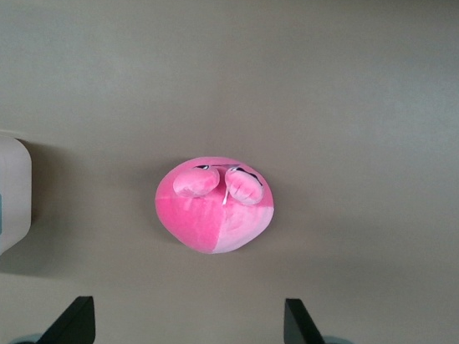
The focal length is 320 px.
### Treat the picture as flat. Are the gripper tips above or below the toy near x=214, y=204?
below

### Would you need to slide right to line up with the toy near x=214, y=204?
yes

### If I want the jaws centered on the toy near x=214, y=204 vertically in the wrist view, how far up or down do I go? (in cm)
up: 0.6 centimeters

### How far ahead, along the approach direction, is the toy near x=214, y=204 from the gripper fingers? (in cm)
about 27.7 centimeters

